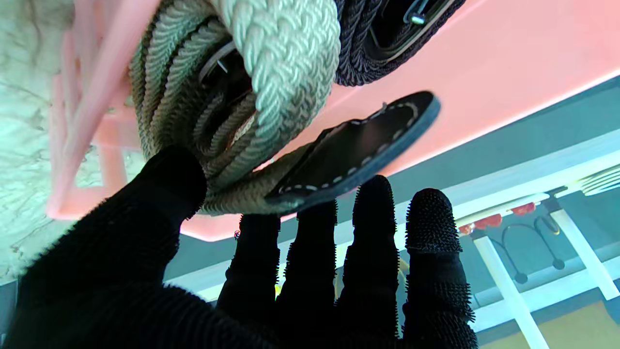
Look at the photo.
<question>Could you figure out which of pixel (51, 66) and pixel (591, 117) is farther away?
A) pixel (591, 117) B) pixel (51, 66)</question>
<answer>A</answer>
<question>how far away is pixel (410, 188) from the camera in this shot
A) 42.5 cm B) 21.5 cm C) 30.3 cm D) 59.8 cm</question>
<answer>A</answer>
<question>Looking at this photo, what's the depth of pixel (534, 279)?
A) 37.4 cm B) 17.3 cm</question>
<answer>A</answer>
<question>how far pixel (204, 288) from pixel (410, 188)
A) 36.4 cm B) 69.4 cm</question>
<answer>A</answer>
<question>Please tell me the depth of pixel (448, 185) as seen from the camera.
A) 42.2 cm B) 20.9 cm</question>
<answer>A</answer>
